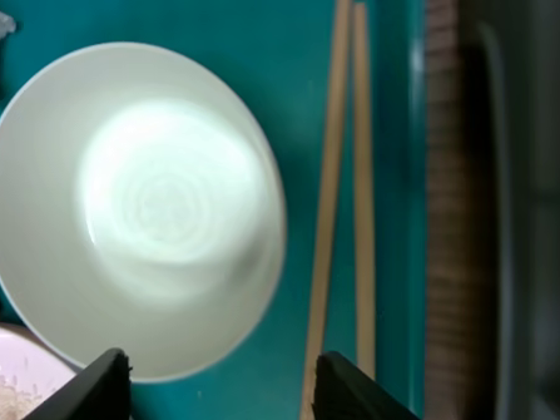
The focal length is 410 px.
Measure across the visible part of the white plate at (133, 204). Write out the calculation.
Physical span ~ 11.8 cm
Edge pixels: (92, 46), (174, 377)
Apparent span = sqrt((174 - 92)**2 + (377 - 46)**2) = 341 px
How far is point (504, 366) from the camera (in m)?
0.128
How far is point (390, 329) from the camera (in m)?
0.163
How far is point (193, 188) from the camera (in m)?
0.177
